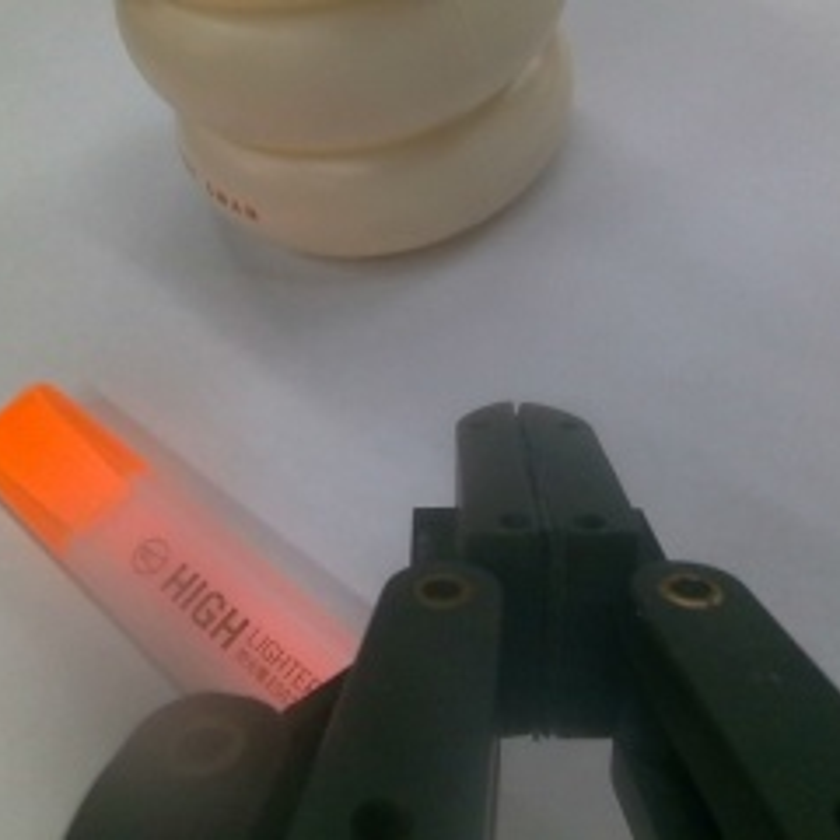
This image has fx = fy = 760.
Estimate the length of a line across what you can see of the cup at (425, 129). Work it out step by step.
True size ≈ 9.1 cm
Opposite edges: (180, 129), (565, 129)
Apparent size = 565 - 180 = 385 px
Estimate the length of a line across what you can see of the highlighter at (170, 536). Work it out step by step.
True size ≈ 3.3 cm
Opposite edges: (108, 615), (208, 489)
Apparent size = √((208 - 108)² + (615 - 489)²) = 161 px
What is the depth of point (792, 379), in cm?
15.9
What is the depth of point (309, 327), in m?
0.182
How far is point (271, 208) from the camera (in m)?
0.173
